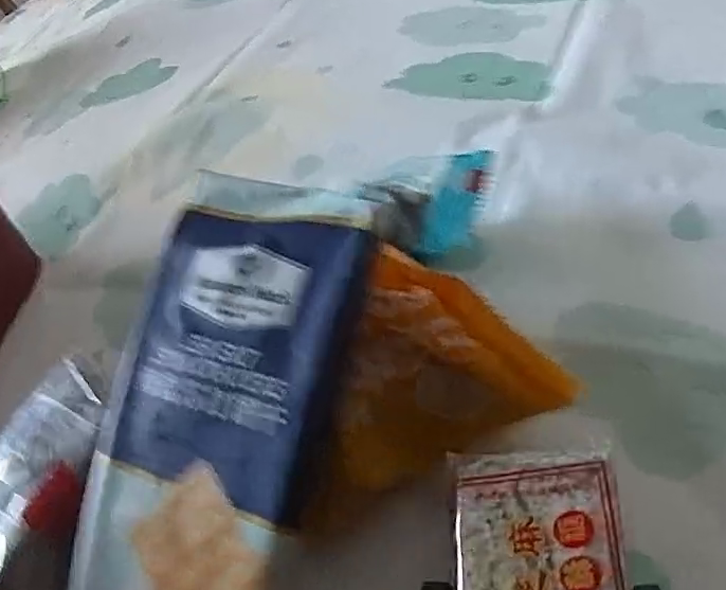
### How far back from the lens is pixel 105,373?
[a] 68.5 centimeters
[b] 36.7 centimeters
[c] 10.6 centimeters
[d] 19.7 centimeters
[d] 19.7 centimeters

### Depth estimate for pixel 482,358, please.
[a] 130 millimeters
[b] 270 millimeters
[a] 130 millimeters

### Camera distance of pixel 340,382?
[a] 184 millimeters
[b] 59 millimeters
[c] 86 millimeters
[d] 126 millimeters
[d] 126 millimeters

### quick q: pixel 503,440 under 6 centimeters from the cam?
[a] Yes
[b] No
[b] No

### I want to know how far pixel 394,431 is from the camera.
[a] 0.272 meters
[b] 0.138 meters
[b] 0.138 meters

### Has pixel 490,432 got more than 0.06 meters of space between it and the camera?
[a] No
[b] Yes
[b] Yes

